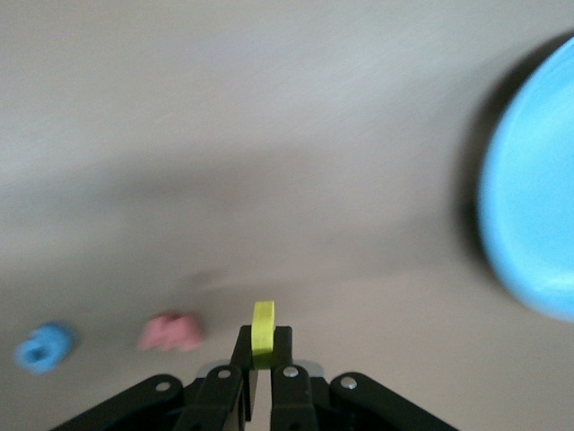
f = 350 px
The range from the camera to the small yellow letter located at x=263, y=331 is 13.9 cm.
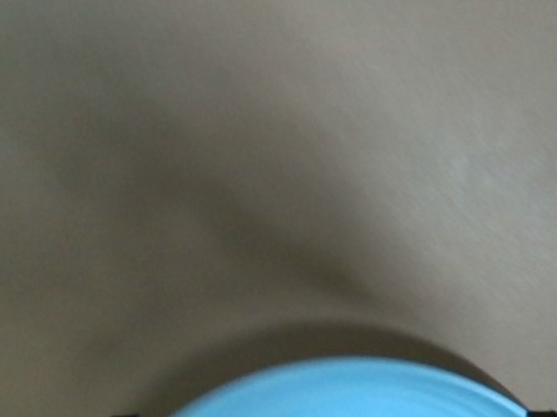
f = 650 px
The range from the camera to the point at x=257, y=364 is 24.0 cm.
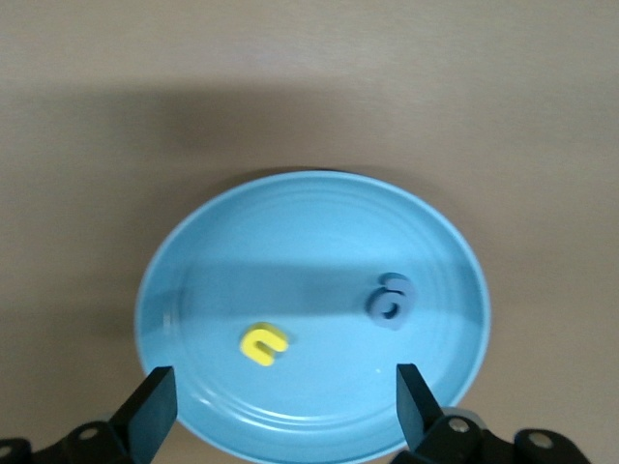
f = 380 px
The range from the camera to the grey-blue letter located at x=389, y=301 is 22.1 cm.
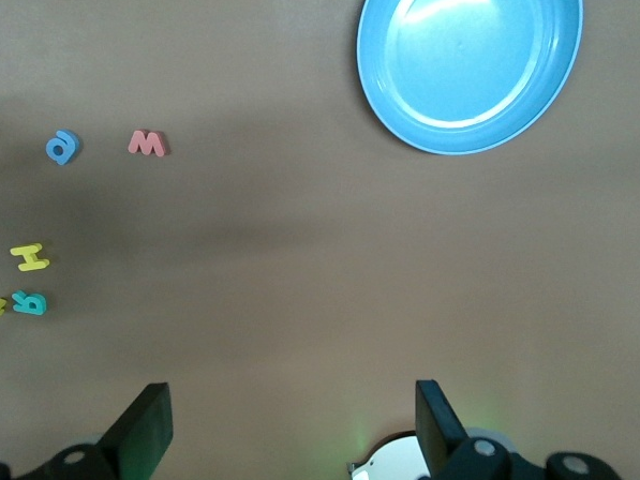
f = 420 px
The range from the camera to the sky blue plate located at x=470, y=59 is 38.1 cm.
